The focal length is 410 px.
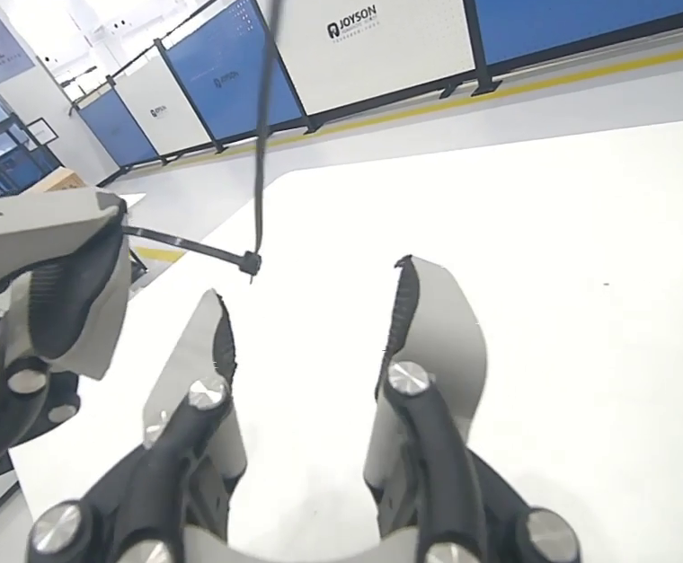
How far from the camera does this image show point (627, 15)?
5.209 feet

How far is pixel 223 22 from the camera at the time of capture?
2.620m

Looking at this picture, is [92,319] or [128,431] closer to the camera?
[92,319]

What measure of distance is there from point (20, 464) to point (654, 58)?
87.52 inches

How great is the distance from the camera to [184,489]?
0.225 ft

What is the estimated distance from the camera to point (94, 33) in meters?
4.344

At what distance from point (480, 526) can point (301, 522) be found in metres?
0.212

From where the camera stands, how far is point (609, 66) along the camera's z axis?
169.3cm

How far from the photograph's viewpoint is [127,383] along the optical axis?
422 mm

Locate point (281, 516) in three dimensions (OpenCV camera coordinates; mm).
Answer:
(-38, 148, 246)

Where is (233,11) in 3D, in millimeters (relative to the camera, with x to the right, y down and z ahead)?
(-682, -1687, 2534)

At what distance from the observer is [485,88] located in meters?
2.070

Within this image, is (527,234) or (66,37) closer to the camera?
(527,234)

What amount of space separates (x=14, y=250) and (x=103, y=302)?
23 millimetres

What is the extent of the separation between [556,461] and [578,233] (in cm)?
18.7

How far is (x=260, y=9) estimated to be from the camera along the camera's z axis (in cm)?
243.3
